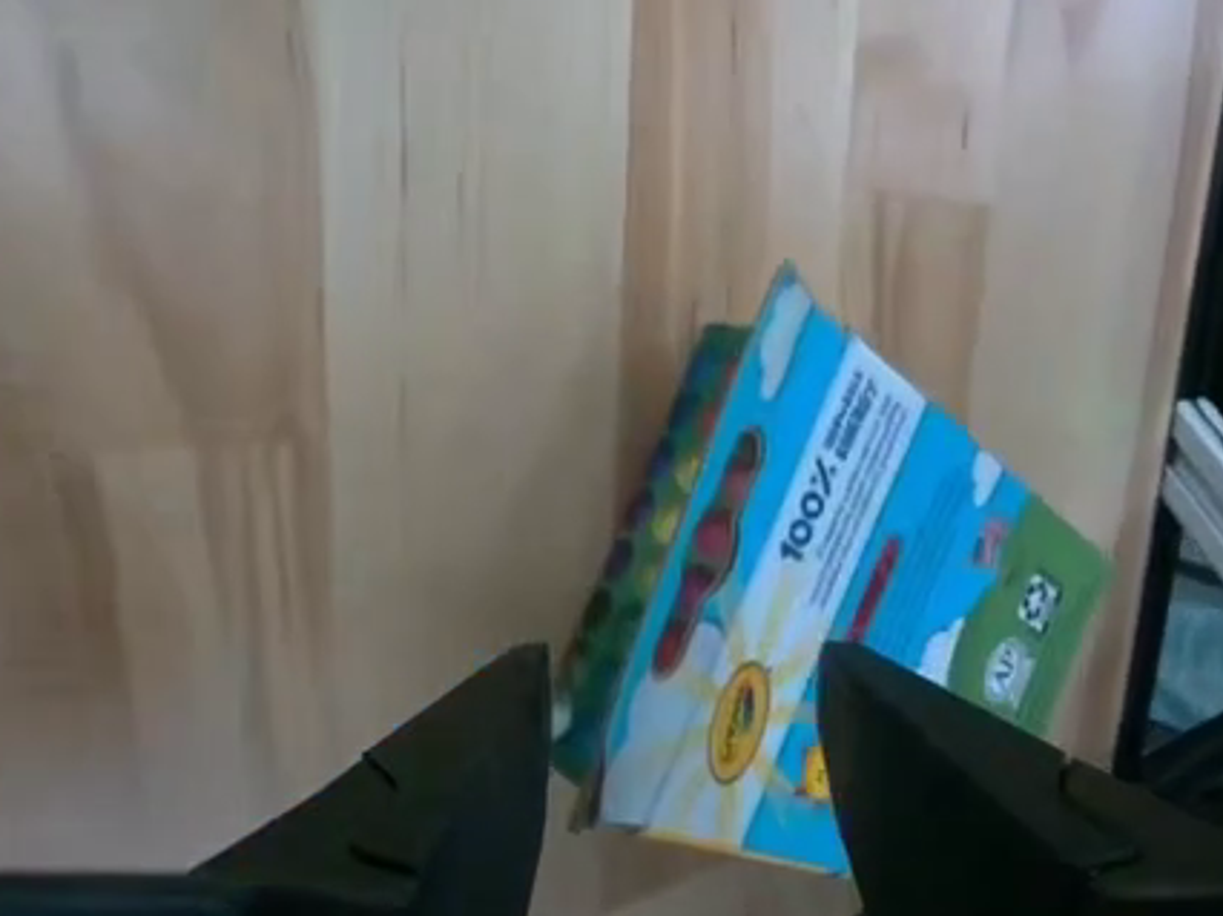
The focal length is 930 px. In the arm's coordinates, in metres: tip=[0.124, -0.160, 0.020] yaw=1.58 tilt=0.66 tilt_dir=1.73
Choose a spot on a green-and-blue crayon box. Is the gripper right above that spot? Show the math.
Green-and-blue crayon box: pixel (825, 524)
Spot straight below the gripper: (688, 674)
Error right in the image: about 0.022 m
Error up in the image: about 0.015 m
Image right, in the arm's axes = (cos(yaw), sin(yaw)) = (cos(1.58), sin(1.58)) = (-0.009, 1.000)
Image up, in the arm's axes = (-sin(yaw), cos(yaw)) = (-1.000, -0.009)
Move = error right * image right + error up * image up = 0.022 * (-0.009, 1.000) + 0.015 * (-1.000, -0.009) = (-0.015, 0.022) m
Target = tip + move = (0.124, -0.160) + (-0.015, 0.022) = (0.109, -0.138) m
Distance to move = sqrt((-0.015)^2 + 0.022^2) = 0.027 m
Lined up (within 0.02 m)? 0.027 >= 0.02, so no
